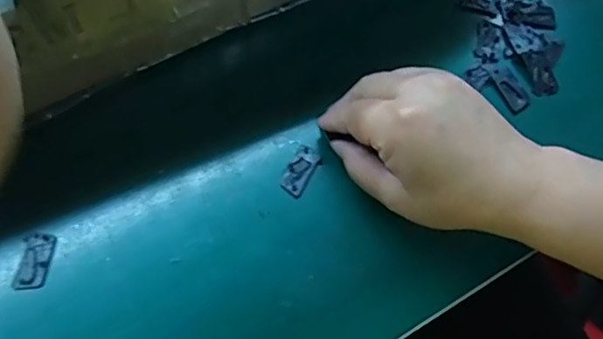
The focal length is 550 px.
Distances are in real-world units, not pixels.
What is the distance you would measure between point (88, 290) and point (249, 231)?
0.337 feet

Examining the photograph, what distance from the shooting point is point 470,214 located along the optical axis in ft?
0.982

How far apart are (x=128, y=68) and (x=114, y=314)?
6.48 inches

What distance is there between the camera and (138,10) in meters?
0.326

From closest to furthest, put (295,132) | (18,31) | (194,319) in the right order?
1. (18,31)
2. (194,319)
3. (295,132)

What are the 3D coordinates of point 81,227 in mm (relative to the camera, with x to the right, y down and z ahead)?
(-138, 36, 343)

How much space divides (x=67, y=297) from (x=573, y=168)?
11.70 inches

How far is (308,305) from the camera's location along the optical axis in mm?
333

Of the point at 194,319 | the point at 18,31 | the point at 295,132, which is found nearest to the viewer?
the point at 18,31

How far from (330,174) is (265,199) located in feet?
0.152

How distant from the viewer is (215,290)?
1.089ft

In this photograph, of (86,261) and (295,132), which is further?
(295,132)

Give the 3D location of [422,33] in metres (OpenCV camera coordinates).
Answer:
(0.117, -0.131, 0.528)

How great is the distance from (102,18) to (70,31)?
1.9 cm

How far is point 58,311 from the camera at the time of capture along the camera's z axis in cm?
32.3

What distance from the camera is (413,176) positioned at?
292mm

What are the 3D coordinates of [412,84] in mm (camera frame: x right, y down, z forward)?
(61, -47, 301)

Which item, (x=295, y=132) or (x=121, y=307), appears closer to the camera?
(x=121, y=307)

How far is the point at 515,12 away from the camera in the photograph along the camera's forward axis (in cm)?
41.5

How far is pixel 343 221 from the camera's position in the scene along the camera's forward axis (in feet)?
1.149

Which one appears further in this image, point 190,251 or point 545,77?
point 545,77

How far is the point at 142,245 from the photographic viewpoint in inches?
13.41

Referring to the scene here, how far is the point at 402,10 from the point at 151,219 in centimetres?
31.5
